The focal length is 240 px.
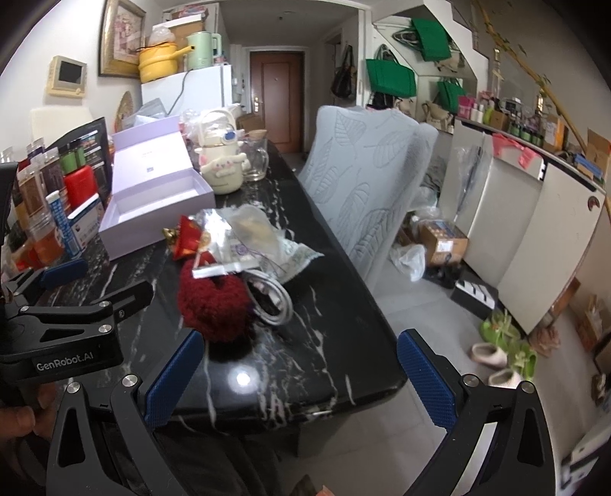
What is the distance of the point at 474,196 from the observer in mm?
1169

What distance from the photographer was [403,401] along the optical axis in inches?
29.81

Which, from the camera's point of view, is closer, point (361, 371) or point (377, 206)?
point (361, 371)

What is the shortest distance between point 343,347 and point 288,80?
422.6 cm

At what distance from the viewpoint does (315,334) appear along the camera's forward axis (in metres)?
0.224

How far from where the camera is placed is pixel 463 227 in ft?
4.372

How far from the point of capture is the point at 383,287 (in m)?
1.306

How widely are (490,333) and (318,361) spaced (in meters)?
1.266

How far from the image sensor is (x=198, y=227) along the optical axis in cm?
26.0

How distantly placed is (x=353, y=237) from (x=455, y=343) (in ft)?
3.290

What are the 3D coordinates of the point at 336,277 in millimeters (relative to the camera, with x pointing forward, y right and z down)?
(292, 45, 21)

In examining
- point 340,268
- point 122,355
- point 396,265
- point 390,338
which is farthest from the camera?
point 396,265

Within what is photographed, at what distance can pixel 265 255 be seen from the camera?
246 millimetres

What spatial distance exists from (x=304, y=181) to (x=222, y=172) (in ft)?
0.983

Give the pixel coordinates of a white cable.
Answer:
(278,301)

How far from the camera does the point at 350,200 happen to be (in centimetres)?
46.1

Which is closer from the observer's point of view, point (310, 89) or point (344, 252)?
point (344, 252)

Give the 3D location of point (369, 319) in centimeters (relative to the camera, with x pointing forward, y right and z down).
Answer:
(23.8, 7.4, 6.3)

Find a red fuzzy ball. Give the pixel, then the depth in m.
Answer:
(214, 301), 0.189 m
